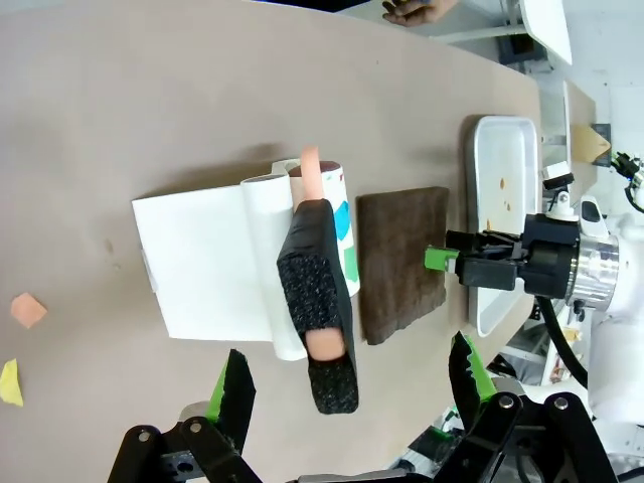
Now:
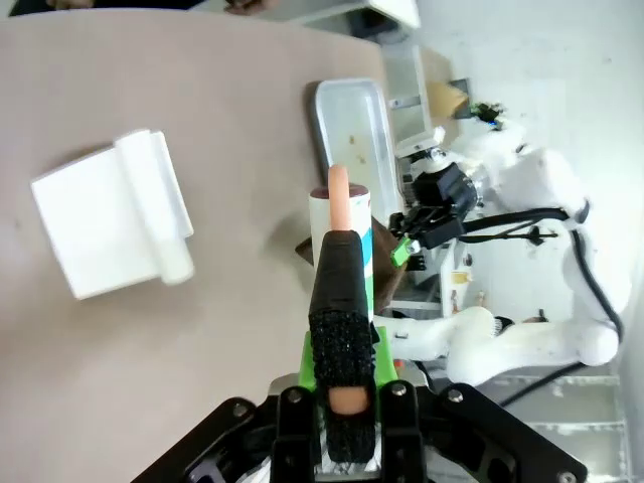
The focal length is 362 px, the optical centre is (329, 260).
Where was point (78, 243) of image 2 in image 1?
[183, 282]
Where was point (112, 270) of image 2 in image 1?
[218, 321]
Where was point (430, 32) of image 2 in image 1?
[577, 68]
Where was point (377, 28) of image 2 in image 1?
[525, 55]
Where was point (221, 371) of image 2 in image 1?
[316, 423]
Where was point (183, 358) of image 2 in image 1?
[279, 408]
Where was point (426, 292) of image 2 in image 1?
[533, 342]
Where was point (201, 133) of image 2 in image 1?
[348, 163]
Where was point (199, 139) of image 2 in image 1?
[345, 170]
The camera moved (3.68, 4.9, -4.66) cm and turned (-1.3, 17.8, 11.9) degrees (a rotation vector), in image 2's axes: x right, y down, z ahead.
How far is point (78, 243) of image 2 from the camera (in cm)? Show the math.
Match in image 1: (183, 282)
Lens distortion: too large to triangulate
Depth ≈ 23.3 cm
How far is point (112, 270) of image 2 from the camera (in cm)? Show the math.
Match in image 1: (218, 321)
Lens distortion: too large to triangulate
Depth ≈ 24.6 cm
